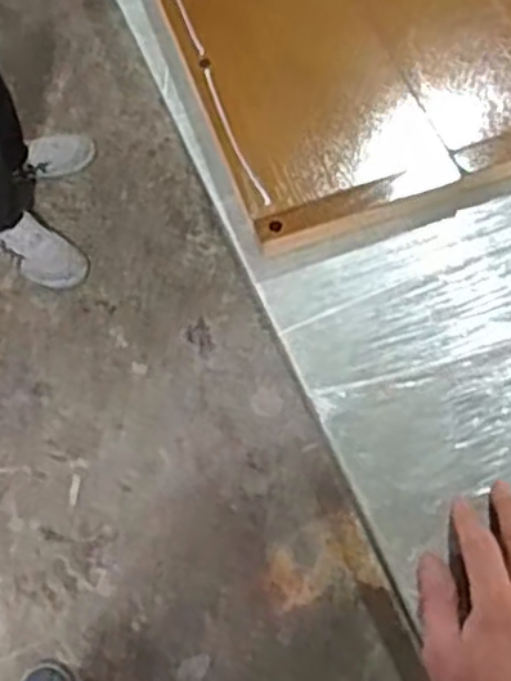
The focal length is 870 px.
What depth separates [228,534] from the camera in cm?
145.5

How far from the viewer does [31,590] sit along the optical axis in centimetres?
141.8

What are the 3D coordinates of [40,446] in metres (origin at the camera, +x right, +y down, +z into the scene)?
(-0.371, 0.178, 1.524)

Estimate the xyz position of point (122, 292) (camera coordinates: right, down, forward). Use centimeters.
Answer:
(-25.2, -9.2, 164.7)

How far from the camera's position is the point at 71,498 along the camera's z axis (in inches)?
58.25

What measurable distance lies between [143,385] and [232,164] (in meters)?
0.85

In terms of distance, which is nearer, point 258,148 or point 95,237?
point 258,148

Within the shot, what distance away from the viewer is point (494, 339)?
0.70 meters

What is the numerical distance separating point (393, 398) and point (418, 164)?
21.3 centimetres

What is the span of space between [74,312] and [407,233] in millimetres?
1018

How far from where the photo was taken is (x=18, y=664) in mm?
1373

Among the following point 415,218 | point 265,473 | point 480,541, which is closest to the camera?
point 480,541

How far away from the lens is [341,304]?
0.71 meters

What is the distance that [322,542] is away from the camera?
4.706 feet

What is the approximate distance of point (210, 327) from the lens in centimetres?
160.0

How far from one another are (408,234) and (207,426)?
2.808 feet

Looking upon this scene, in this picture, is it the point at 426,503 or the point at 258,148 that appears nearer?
the point at 426,503

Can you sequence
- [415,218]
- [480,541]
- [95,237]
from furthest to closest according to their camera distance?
[95,237]
[415,218]
[480,541]

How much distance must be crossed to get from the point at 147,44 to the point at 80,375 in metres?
0.84

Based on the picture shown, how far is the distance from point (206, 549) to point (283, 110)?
0.87m

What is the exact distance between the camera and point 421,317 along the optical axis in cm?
70.9

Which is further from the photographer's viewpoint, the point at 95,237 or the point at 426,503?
the point at 95,237

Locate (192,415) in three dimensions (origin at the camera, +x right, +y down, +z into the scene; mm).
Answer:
(-110, 125, 1536)
